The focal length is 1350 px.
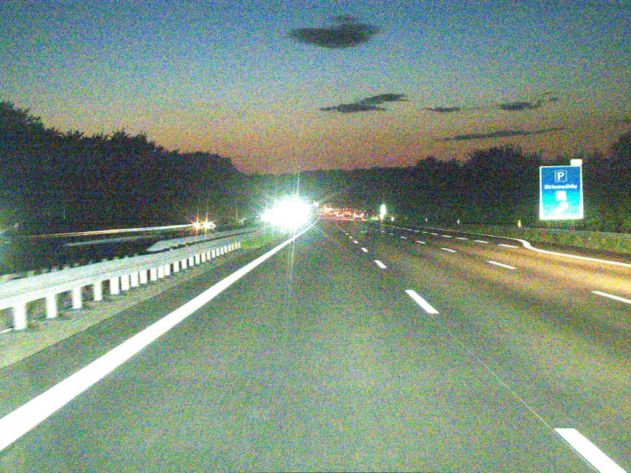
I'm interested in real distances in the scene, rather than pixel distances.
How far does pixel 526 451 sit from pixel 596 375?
14.3 ft

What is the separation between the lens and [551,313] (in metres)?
21.0

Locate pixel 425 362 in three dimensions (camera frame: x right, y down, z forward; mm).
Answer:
(1145, 1299, 14034)

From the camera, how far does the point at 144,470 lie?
26.5 feet

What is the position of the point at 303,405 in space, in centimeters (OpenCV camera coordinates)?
(-10, 136, 1095)

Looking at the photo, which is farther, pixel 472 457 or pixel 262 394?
pixel 262 394

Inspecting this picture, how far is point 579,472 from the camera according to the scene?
805 cm

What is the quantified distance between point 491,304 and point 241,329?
6500mm

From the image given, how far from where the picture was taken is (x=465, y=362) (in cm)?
1394

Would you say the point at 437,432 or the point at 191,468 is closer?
the point at 191,468

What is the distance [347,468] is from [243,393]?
3536mm

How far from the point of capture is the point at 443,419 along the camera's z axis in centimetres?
1013

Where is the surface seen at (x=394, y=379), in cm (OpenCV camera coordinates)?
(74, 132, 1258)

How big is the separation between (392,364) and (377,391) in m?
2.21

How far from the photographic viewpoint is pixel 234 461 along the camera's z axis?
8.44 metres

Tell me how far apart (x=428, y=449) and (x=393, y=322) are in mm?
10167

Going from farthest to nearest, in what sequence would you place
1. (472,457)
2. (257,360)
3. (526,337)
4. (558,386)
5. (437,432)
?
1. (526,337)
2. (257,360)
3. (558,386)
4. (437,432)
5. (472,457)

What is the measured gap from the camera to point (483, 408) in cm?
1069

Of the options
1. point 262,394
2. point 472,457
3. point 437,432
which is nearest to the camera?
point 472,457

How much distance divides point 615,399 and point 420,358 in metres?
3.44

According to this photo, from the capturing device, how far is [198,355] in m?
14.6

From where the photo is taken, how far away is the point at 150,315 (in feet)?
66.5
